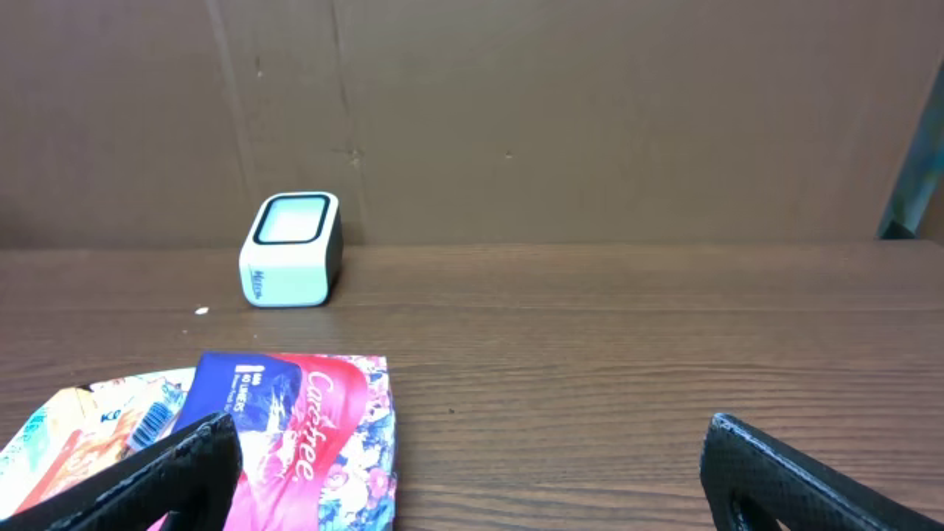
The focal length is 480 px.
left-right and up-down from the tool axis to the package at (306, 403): left: 4 in / down: 5 in
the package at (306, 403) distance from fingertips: 8 in
